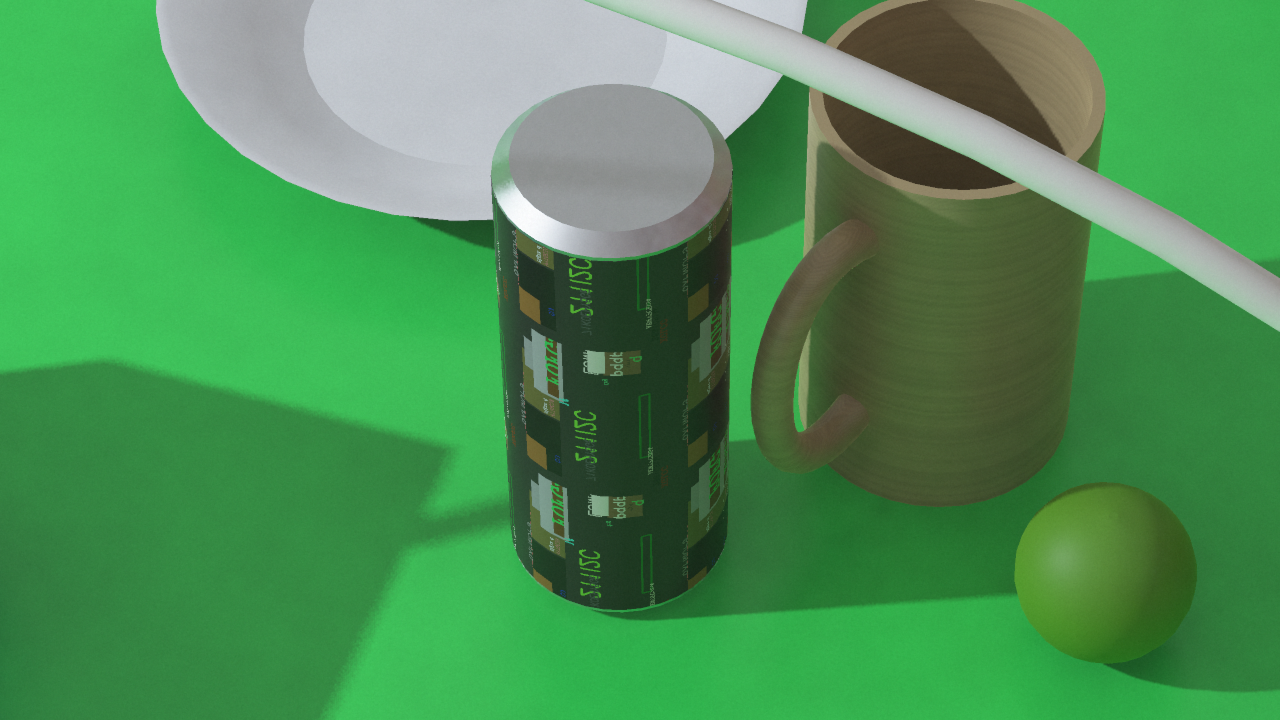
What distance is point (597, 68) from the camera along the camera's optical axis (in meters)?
1.01

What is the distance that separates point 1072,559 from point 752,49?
0.26 m

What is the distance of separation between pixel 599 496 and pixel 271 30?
222 millimetres

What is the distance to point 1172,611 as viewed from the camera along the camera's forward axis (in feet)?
2.82

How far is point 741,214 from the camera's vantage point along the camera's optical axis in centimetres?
97.9

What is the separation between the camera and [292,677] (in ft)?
2.89

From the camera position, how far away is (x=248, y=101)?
38.85 inches

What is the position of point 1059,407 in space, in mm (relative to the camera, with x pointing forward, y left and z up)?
(910, -103, -12)

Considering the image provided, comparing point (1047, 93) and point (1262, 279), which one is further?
point (1047, 93)

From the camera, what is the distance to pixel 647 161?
31.74 inches

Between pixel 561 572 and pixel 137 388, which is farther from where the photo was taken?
pixel 137 388

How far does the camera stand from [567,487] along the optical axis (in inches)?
33.70

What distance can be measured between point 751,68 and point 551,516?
6.83 inches

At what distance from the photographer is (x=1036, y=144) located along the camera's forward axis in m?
0.62

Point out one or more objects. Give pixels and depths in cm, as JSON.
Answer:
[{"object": "can", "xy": [615, 342], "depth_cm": 81.4}]

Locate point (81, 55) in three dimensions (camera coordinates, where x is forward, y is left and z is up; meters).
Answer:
(1.021, 0.154, 0.084)

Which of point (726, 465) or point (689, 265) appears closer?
point (689, 265)

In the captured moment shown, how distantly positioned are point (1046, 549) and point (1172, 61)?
0.680 ft
